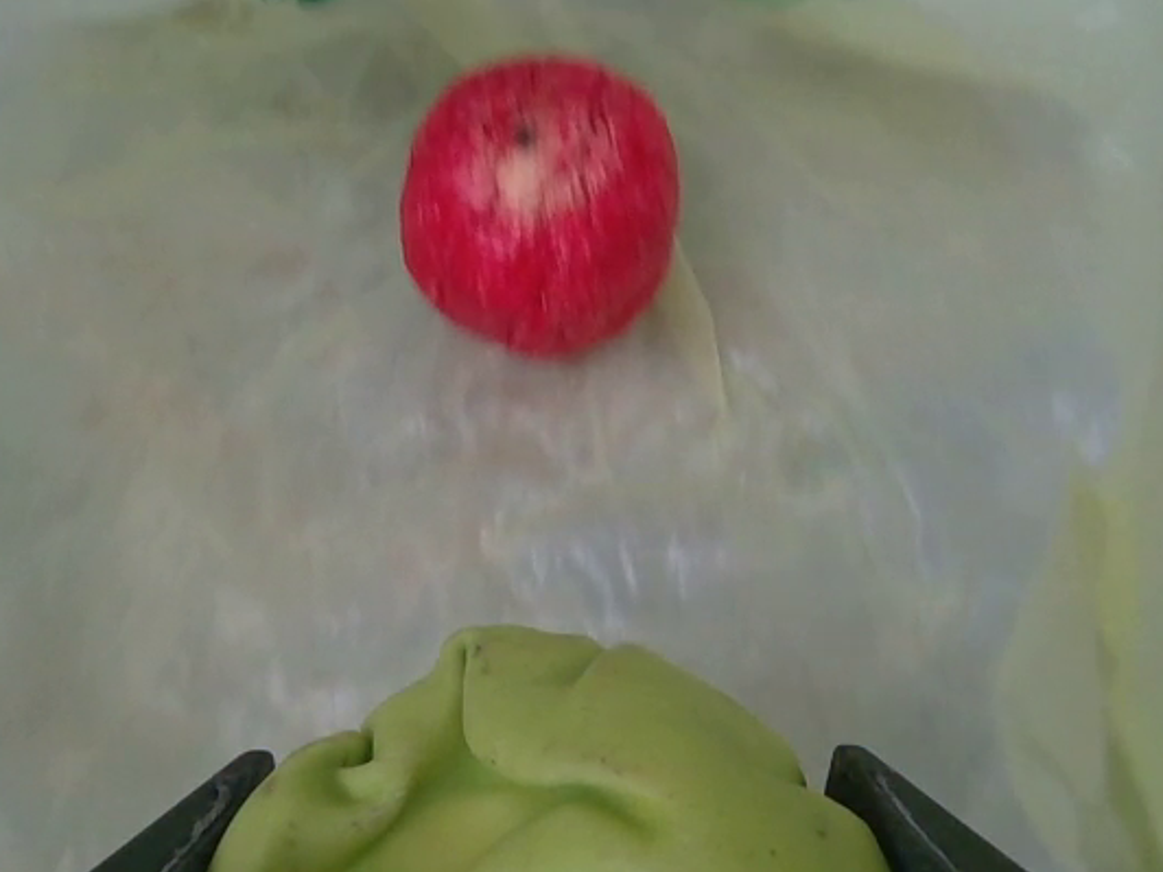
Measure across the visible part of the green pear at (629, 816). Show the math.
Actual span ~ 5.8 cm
Edge pixels: (235, 816), (855, 816)
Span in the image = 855 - 235 = 620 px
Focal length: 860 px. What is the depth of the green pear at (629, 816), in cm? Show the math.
Distance = focal length * actual span / span in the image = 860 * 5.8 / 620 = 8.0 cm
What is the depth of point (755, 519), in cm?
19.8
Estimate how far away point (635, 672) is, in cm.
9.0
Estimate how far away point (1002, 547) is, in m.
0.194
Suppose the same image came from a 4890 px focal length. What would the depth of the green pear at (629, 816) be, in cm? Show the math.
Distance = focal length * actual span / span in the image = 4890 * 5.8 / 620 = 45.7 cm
